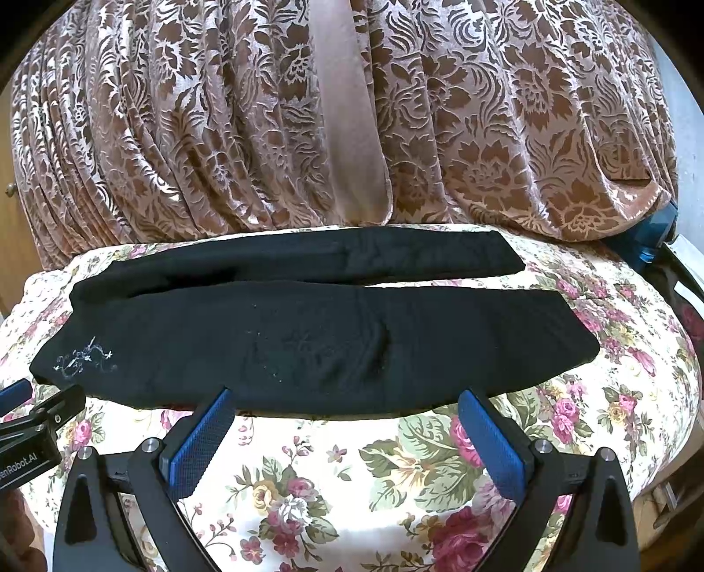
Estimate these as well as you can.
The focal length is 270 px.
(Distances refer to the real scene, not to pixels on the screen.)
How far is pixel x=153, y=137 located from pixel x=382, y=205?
51.6 cm
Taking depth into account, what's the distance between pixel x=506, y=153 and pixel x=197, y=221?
67.8 cm
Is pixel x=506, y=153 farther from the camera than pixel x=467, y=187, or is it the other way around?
pixel x=467, y=187
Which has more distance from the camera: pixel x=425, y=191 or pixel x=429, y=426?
pixel x=425, y=191
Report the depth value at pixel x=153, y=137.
37.6 cm
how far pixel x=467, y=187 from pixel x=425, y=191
10.8 cm
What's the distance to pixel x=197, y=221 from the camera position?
52.8 cm
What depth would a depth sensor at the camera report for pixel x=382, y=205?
48.7 cm
